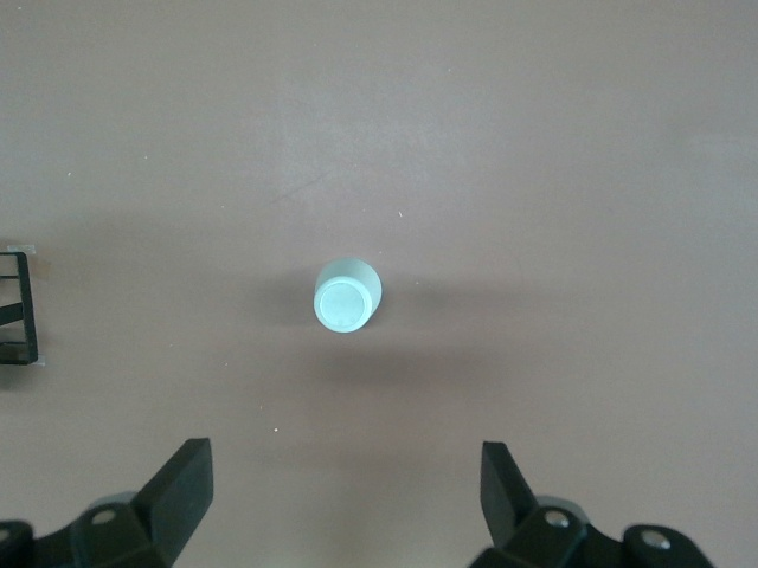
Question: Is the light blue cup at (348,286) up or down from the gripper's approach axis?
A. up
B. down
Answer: A

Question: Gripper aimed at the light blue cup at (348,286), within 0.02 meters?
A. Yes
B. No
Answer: B

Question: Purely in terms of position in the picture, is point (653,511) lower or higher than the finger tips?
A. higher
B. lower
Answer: B

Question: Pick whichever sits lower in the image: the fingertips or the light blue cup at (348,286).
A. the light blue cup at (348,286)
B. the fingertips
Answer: B

